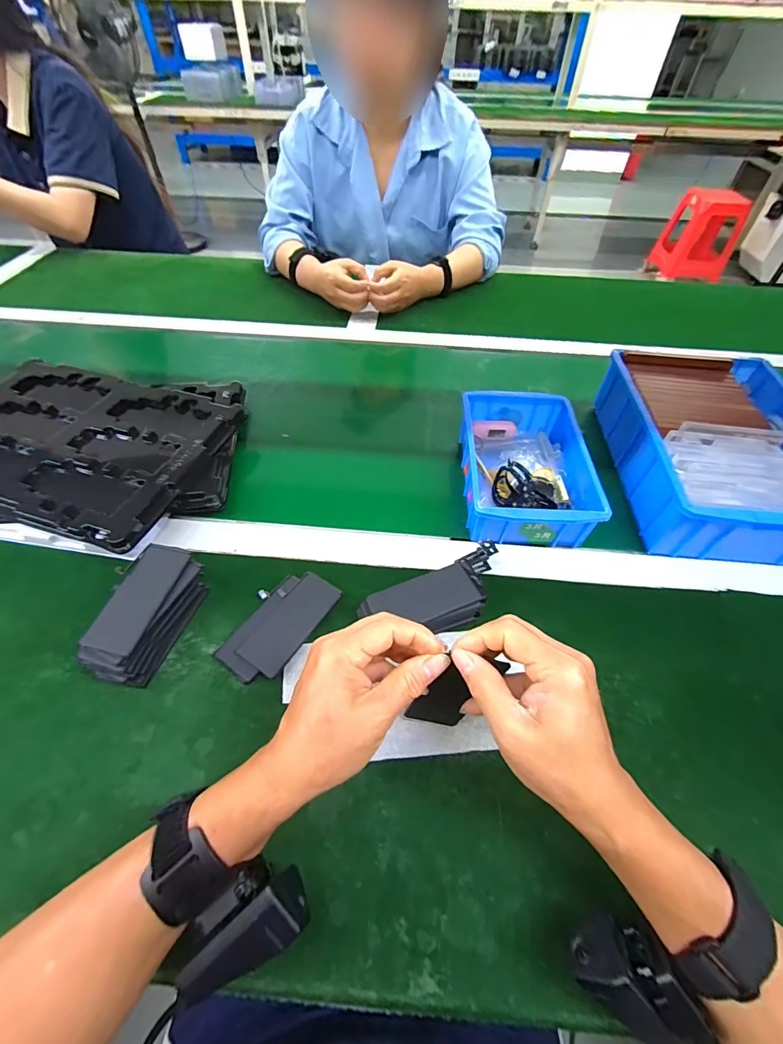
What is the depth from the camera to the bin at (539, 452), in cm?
48.6
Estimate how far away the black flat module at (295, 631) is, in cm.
37.6
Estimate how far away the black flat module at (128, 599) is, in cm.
34.2
